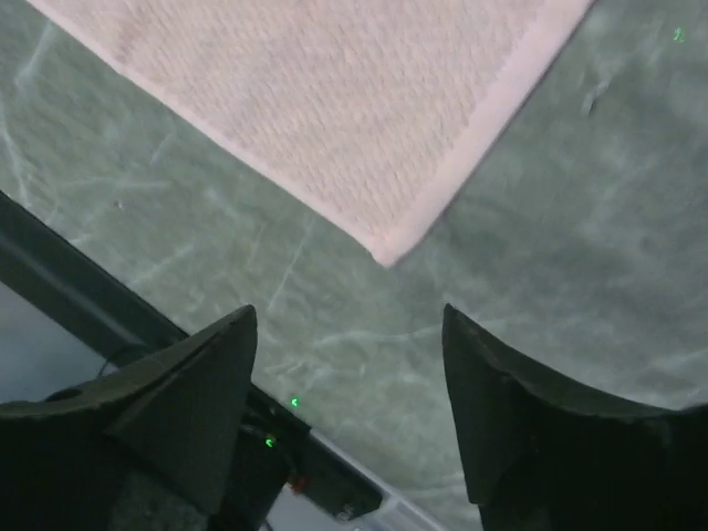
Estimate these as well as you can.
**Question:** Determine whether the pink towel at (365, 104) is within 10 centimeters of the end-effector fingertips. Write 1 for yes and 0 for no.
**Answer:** 1

